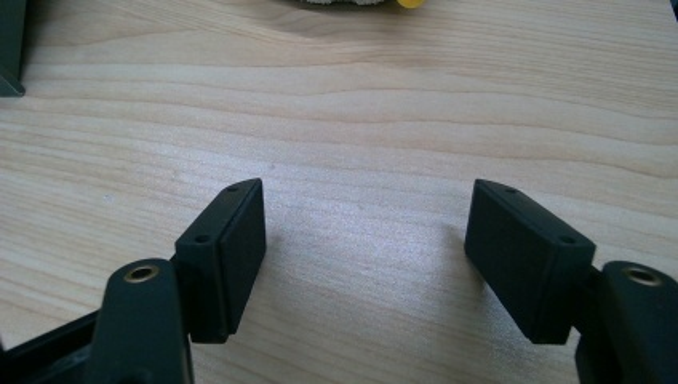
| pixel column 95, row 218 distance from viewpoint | 114 mm. |
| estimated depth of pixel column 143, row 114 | 134 mm. |
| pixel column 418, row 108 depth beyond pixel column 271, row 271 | 30 mm. |
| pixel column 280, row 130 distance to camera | 131 mm. |
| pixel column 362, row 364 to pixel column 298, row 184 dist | 60 mm. |
